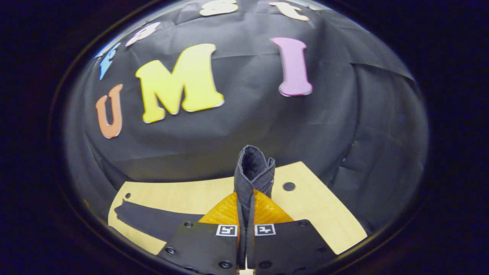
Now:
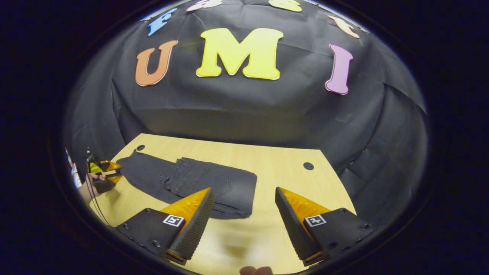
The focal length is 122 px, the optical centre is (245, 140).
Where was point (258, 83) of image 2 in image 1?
[203, 115]
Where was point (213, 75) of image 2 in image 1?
[158, 118]
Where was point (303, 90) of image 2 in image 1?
[255, 107]
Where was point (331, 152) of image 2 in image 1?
[314, 159]
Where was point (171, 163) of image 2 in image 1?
[154, 209]
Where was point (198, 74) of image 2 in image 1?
[145, 120]
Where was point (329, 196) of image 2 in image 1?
[319, 215]
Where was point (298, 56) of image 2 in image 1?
[238, 67]
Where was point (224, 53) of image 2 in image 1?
[161, 91]
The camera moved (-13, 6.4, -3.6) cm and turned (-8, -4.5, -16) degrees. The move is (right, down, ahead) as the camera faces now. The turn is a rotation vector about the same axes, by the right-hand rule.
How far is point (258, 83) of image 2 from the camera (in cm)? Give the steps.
In image 1: (203, 115)
Lens distortion: too large to triangulate
Estimated depth ≈ 42.7 cm
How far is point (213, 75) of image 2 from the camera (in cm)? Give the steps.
In image 1: (158, 118)
Lens distortion: too large to triangulate
Estimated depth ≈ 41.2 cm
